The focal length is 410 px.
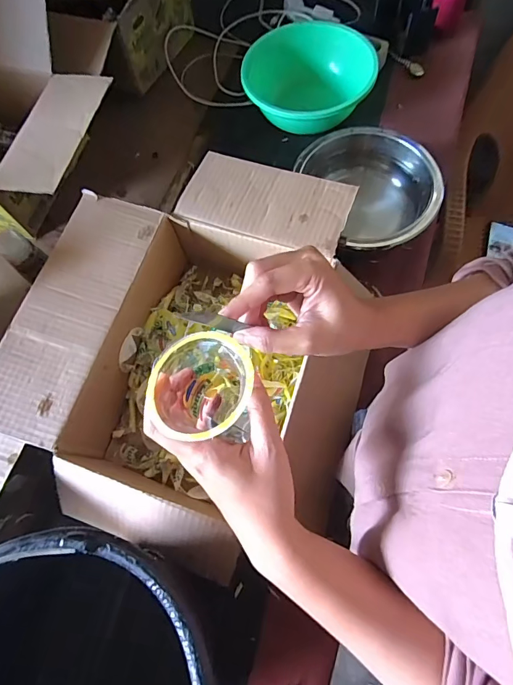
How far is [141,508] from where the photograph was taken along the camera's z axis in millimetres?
455

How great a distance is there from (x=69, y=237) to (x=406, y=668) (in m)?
0.566

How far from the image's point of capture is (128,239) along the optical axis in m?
0.539

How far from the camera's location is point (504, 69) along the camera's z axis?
0.969 metres

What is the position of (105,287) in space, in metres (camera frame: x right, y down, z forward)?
(-0.193, -0.071, 0.520)

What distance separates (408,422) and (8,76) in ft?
2.809

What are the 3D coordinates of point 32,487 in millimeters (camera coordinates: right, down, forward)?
(-320, 207, 581)

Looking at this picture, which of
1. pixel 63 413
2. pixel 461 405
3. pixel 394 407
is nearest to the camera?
pixel 461 405

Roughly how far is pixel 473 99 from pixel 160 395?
1.167m

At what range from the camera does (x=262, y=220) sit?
21.32 inches

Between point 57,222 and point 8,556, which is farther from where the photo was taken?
point 57,222

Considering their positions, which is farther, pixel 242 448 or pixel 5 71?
pixel 5 71

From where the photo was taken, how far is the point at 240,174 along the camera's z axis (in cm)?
57.6

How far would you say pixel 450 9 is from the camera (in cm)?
78.3

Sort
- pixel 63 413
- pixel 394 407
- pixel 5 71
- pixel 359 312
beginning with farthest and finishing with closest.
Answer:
pixel 5 71 > pixel 63 413 > pixel 394 407 > pixel 359 312

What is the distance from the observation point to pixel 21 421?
46.4cm

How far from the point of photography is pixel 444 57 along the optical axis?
0.806 meters

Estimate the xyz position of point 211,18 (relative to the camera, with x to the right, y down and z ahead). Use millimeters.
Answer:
(-112, -801, 1005)

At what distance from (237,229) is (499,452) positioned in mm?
417

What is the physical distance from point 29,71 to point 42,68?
1.35 inches

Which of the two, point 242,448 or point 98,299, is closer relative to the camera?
point 242,448

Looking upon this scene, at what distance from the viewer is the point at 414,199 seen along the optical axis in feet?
2.232

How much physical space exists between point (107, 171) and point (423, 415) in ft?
2.311
